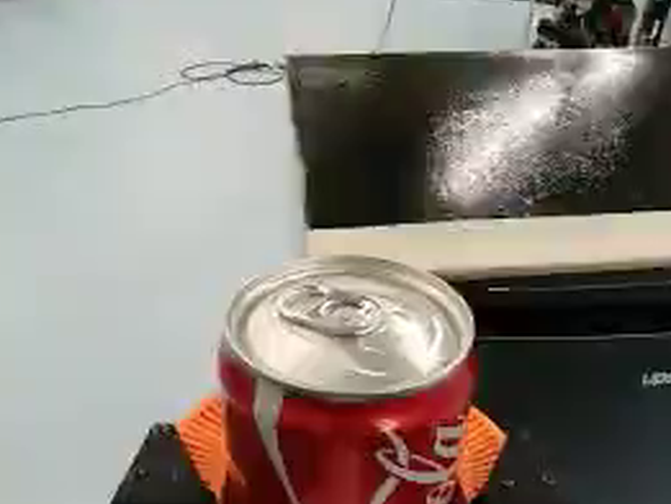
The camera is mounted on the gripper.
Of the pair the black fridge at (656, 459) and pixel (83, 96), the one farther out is pixel (83, 96).
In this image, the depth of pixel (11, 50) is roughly 3.1 m.
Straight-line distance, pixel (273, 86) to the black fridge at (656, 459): 2.5 m.
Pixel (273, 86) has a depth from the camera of 2.8 m.
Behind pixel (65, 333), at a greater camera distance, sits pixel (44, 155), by 0.7 m.
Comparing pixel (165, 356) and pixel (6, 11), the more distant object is pixel (6, 11).
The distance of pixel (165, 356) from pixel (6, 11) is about 3.1 m.
